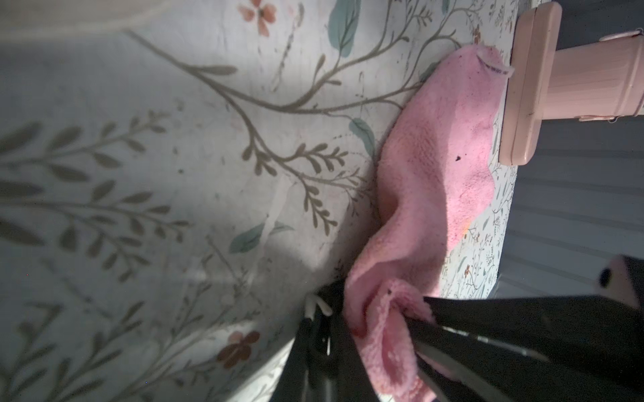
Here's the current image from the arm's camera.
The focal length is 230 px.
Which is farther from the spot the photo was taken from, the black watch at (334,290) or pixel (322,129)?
The black watch at (334,290) is deeper.
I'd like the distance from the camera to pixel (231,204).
It's about 7.0 cm away.
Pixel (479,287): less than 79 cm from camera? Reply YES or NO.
YES
